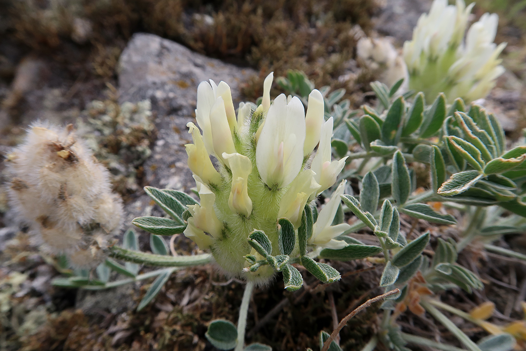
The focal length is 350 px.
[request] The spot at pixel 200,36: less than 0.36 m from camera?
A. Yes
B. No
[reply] A
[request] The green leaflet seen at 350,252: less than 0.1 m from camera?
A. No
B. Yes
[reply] B
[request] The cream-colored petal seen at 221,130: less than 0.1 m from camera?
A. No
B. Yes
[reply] B
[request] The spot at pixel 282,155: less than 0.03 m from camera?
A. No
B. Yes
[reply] A
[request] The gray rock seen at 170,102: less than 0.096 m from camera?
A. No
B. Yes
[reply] A
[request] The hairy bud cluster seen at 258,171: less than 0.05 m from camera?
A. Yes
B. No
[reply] B
